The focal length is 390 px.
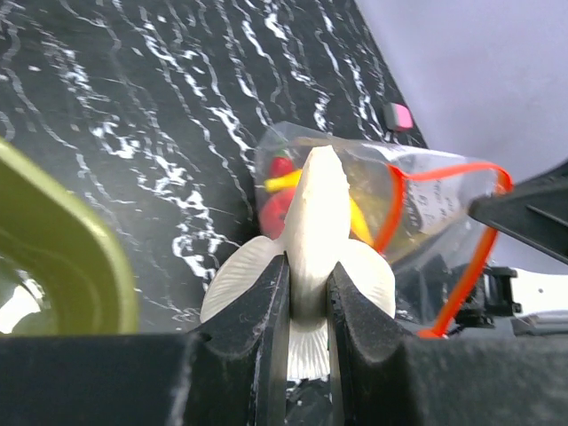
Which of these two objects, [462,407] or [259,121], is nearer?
[462,407]

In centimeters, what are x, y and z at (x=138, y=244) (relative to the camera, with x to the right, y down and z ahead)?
(-13.8, 3.0, 37.7)

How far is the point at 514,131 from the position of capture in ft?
2.13

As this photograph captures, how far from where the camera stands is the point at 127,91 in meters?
0.41

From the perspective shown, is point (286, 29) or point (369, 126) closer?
point (286, 29)

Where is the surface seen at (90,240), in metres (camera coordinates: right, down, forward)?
(-0.099, 0.014, 0.204)

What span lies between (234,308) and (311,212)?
0.163 feet

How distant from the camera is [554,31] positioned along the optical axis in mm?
553

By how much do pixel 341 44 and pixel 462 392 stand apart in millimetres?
685

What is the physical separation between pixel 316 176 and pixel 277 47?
0.47 metres

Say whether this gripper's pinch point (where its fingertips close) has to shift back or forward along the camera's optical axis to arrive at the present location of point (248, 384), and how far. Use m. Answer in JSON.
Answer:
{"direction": "back", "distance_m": 0.094}

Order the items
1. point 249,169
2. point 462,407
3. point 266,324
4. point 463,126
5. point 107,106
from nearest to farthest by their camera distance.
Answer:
point 462,407, point 266,324, point 107,106, point 249,169, point 463,126

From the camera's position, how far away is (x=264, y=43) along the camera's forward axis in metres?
0.54

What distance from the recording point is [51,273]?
27.8 centimetres

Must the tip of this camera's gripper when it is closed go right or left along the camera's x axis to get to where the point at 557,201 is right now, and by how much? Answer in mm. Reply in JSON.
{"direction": "right", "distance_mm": 176}

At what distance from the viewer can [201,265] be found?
40.8 cm

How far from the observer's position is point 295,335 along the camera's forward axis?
0.445ft

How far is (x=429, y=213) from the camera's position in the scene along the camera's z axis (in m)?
0.28

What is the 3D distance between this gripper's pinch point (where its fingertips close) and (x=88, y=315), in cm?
17.4

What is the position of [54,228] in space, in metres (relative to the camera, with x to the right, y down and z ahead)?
(-0.124, 0.009, 0.217)

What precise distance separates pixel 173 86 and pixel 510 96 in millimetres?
552

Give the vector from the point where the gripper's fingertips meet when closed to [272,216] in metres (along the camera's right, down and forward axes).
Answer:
(-0.020, -0.017, 0.254)

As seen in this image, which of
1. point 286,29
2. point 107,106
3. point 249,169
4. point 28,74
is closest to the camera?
point 28,74

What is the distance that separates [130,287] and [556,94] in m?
0.68

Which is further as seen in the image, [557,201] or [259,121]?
[259,121]

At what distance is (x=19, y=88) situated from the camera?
0.35m

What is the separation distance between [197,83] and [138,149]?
114 mm
